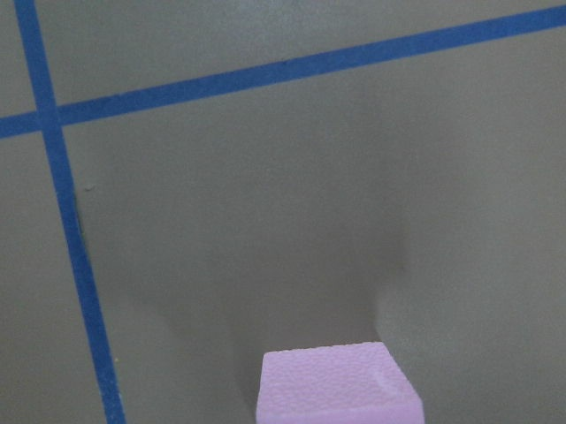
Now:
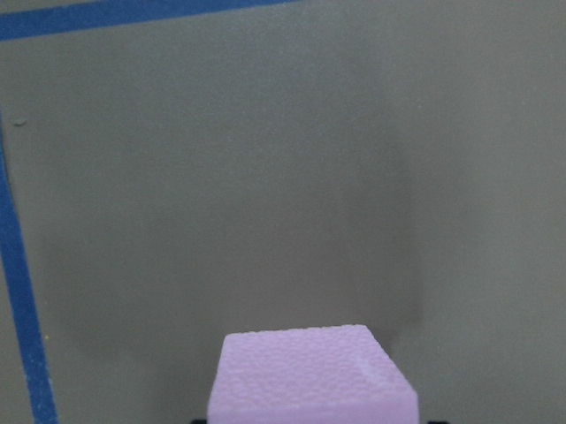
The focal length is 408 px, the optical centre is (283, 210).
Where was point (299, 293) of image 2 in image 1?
[321, 318]
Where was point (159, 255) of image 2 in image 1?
[204, 290]
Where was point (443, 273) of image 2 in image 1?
[445, 296]
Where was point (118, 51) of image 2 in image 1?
[164, 126]
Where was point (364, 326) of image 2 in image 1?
[381, 343]
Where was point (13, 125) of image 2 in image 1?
[84, 190]
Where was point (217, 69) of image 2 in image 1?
[245, 136]
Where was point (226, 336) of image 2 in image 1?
[265, 354]
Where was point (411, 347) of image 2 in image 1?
[420, 361]
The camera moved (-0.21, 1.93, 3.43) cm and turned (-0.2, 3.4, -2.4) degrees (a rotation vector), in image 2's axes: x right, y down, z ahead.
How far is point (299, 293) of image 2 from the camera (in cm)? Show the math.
Match in image 1: (321, 318)
Lens distortion: small
Corrected for the turn = (321, 318) rotated by (0.2, -3.4, 2.4) degrees = (292, 317)
Disparity in y = 317 - 293 = 24 px
Pixels from centre = 317 - 210 = 107 px
Depth = (focal length * move down - pixels from centre * move ahead) / disparity = (408 * 1.93 - 107 * 3.43) / 24 = (787.44 - 367.01) / 24 = 420.43 / 24 = 17.5 cm
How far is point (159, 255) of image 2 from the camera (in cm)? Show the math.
Match in image 1: (204, 290)
Lens distortion: small
Corrected for the turn = (204, 290) rotated by (0.2, -3.4, 2.4) degrees = (175, 286)
Disparity in y = 286 - 255 = 31 px
Pixels from centre = 286 - 210 = 76 px
Depth = (focal length * move down - pixels from centre * move ahead) / disparity = (408 * 1.93 - 76 * 3.43) / 31 = (787.44 - 260.68) / 31 = 526.76 / 31 = 17.0 cm
